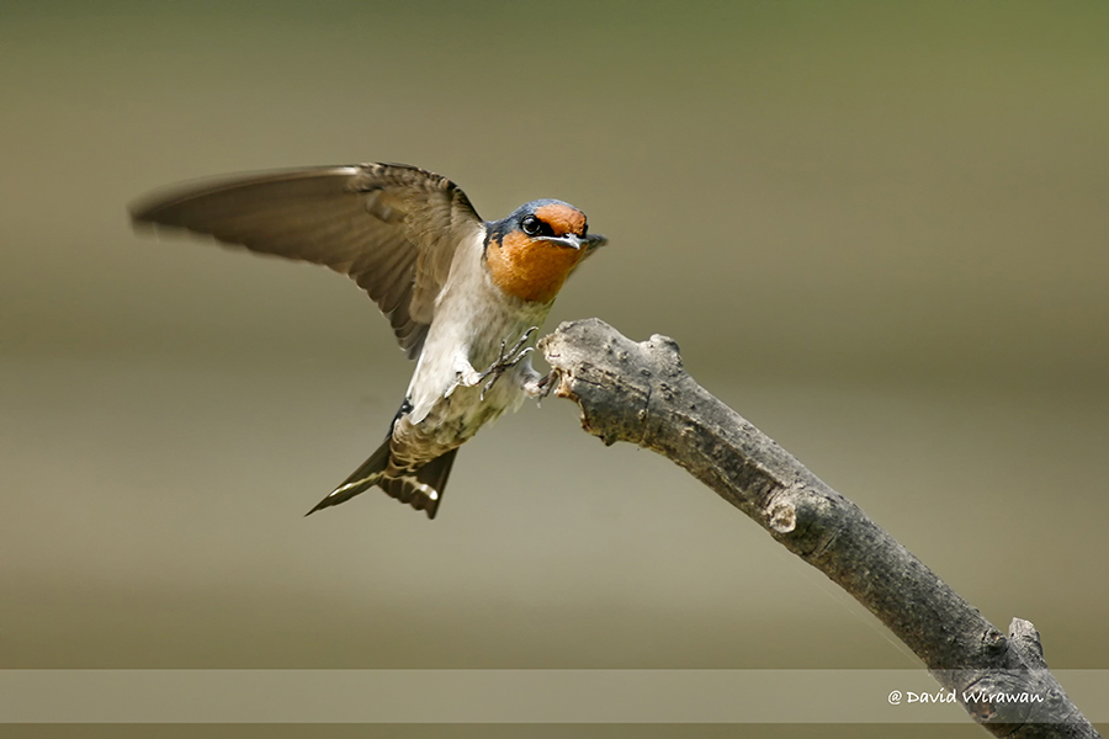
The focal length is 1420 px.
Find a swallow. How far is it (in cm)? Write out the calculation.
Location: (412, 285)
Opposite edges: (227, 177), (541, 392)
Size in pixels = √((541 − 227)² + (392 − 177)²) = 381 px
Physical size ≈ 12.0 cm
Distance from the camera = focal length × physical size ÷ size in pixels = 1420 × 12.0 ÷ 381 = 44.7 cm
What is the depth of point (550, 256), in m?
0.426
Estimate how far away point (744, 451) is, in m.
0.338
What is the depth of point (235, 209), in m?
0.437
